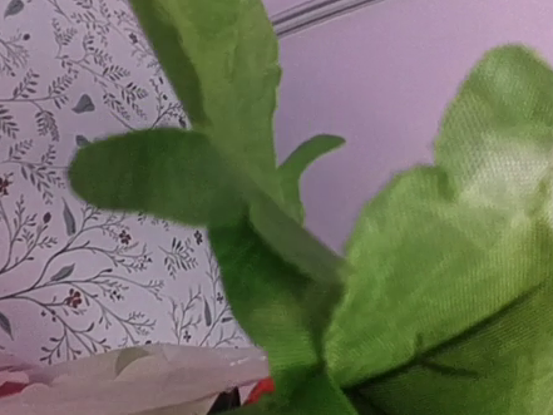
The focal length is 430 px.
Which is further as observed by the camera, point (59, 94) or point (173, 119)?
point (173, 119)

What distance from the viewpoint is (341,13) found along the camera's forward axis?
64.1 centimetres

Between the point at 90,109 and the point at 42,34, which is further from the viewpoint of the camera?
the point at 90,109

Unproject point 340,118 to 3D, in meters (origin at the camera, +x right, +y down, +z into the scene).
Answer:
(0.096, -0.134, 0.628)

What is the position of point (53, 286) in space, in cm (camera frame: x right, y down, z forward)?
(-17.5, 6.2, 30.1)

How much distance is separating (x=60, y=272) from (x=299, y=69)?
493mm

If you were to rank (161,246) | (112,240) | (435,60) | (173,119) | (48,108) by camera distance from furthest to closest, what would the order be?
(435,60) → (173,119) → (161,246) → (112,240) → (48,108)

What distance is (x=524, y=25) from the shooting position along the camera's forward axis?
0.526m

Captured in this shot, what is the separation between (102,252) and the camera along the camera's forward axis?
1.179 feet

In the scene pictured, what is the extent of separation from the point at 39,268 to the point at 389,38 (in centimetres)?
56.8

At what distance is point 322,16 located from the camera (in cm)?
65.0

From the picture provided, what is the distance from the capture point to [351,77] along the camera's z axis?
0.628 meters

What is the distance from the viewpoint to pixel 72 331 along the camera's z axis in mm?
305

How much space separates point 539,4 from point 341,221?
46.3 cm

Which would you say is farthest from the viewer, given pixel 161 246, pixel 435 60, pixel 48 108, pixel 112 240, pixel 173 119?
pixel 435 60

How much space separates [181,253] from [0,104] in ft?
0.826

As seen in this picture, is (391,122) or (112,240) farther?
(391,122)

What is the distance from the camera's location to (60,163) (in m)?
0.338

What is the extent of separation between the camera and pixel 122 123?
427 millimetres

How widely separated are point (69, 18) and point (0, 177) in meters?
0.196

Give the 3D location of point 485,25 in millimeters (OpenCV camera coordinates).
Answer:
(314, -275, 551)

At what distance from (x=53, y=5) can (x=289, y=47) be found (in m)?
0.409

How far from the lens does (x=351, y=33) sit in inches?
25.02
